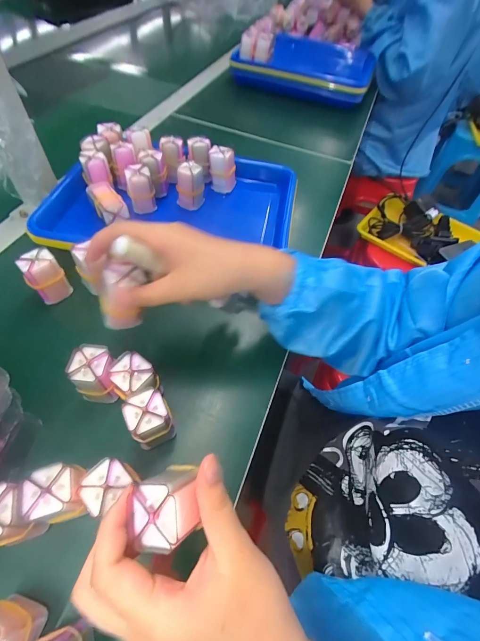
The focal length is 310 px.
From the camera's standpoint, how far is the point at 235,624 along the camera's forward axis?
0.161 m

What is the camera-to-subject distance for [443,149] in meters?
1.340

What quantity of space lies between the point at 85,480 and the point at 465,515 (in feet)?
0.817

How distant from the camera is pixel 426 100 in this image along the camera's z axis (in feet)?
2.836

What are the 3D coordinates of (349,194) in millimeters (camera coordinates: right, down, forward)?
(433, -498, 1213)

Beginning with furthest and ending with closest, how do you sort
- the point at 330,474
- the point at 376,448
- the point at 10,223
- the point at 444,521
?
1. the point at 10,223
2. the point at 330,474
3. the point at 376,448
4. the point at 444,521

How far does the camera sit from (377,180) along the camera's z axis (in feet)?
3.515

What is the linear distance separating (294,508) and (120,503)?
22.8 cm

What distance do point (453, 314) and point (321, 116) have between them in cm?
78.9

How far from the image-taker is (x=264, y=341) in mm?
394

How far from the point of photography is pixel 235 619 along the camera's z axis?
0.162m

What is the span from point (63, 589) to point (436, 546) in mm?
298

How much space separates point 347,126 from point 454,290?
0.929m

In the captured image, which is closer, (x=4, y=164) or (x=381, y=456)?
(x=381, y=456)

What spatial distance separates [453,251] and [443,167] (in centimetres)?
89.7

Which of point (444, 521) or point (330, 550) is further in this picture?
point (330, 550)

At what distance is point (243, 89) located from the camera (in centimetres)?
74.8

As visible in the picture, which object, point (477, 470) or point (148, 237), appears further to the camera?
point (148, 237)

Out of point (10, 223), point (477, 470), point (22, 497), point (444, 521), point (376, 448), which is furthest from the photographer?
point (10, 223)

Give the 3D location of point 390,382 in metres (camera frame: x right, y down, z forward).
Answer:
(0.120, 0.049, 0.244)

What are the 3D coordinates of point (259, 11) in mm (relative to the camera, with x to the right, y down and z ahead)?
(64, -1042, 1037)

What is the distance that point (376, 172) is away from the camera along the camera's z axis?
104.6 centimetres

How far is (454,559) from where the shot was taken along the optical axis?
17.7 centimetres
